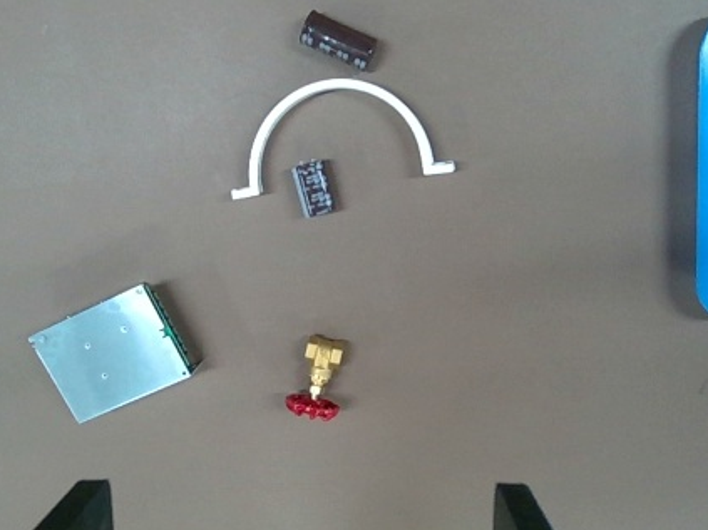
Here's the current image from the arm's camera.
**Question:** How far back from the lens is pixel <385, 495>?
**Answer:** Roughly 0.664 m from the viewpoint.

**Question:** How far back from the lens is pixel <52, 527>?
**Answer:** Roughly 0.126 m from the viewpoint.

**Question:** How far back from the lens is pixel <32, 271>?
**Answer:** Roughly 0.635 m from the viewpoint.

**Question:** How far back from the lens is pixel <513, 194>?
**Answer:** Roughly 0.589 m from the viewpoint.

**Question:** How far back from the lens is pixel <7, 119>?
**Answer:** Roughly 0.603 m from the viewpoint.

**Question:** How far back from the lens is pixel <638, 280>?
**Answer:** Roughly 0.598 m from the viewpoint.

